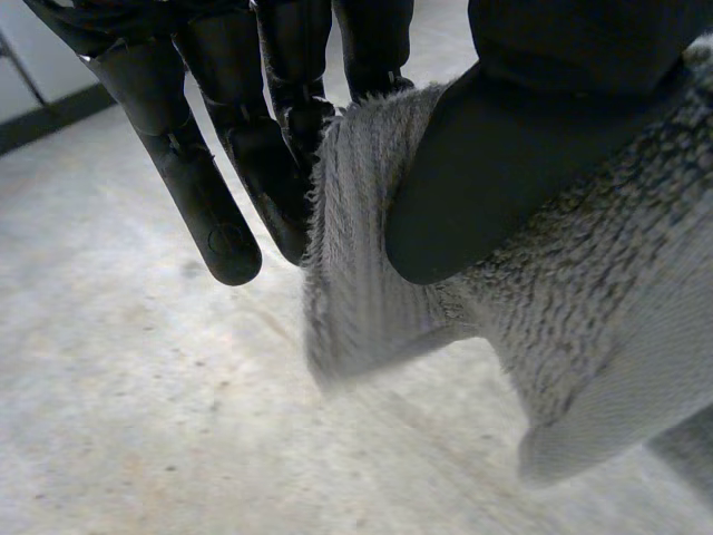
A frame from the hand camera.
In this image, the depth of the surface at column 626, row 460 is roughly 61.8 cm.
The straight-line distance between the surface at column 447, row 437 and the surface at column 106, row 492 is 50.2 cm.
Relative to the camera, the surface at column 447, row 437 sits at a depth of 65.0 cm.
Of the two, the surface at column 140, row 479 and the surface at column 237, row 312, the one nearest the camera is the surface at column 140, row 479.
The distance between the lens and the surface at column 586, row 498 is 59.0 cm.
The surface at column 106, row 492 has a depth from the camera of 62.5 cm.
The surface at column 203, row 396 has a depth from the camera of 71.0 cm.
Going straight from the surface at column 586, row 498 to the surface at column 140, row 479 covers 63.0 cm.
